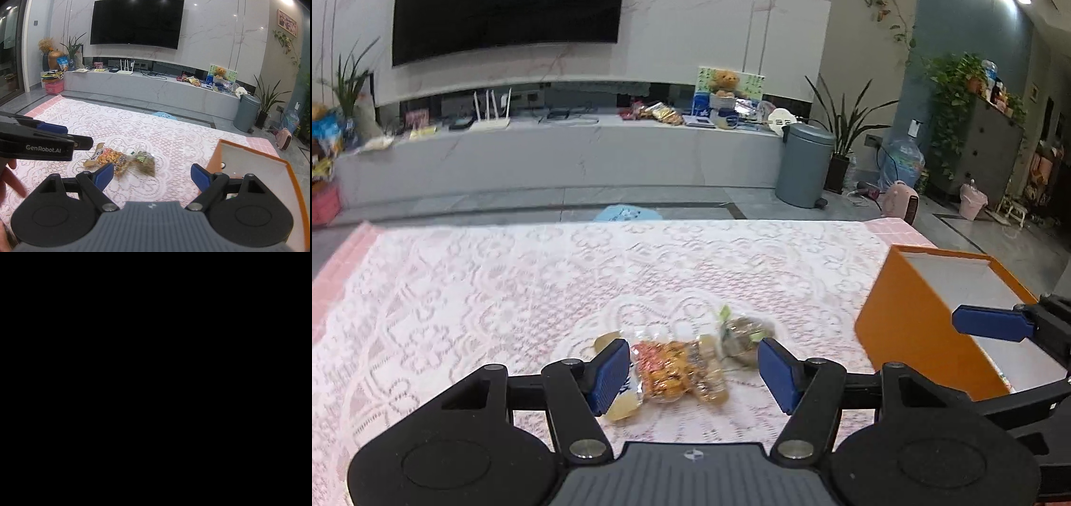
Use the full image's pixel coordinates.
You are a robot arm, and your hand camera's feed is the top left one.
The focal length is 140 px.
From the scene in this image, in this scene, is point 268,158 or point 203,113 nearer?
point 268,158

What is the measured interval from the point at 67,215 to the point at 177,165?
34.2cm

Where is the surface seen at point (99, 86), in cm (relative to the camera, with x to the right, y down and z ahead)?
(-71.7, -59.1, 180.5)

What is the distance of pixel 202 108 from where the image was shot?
166.0 centimetres

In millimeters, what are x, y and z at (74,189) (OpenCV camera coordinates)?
(-49, 36, 76)

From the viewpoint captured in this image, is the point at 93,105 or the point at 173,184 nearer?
the point at 173,184

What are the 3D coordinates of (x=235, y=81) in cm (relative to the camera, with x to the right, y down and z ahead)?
(109.6, -65.5, 161.6)

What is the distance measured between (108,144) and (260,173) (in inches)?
16.52

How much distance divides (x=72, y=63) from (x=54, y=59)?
14.88 inches

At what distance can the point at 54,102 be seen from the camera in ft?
1.958

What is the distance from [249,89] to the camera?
1.606 metres

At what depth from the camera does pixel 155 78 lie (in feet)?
5.303

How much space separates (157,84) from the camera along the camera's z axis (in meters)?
1.642

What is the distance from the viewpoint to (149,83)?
165.0 centimetres

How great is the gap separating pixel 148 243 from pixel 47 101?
809 mm

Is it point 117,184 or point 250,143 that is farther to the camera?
point 250,143

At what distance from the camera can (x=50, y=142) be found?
0.341ft

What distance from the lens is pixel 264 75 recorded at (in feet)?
4.715

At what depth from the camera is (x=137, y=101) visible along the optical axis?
1.771 m

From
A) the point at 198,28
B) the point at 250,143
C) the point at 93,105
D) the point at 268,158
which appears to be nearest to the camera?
the point at 268,158

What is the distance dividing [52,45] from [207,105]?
9.010ft

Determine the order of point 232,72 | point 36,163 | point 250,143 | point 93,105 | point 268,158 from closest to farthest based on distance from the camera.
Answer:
point 268,158 < point 36,163 < point 250,143 < point 93,105 < point 232,72

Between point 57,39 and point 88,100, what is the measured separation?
1.439 m
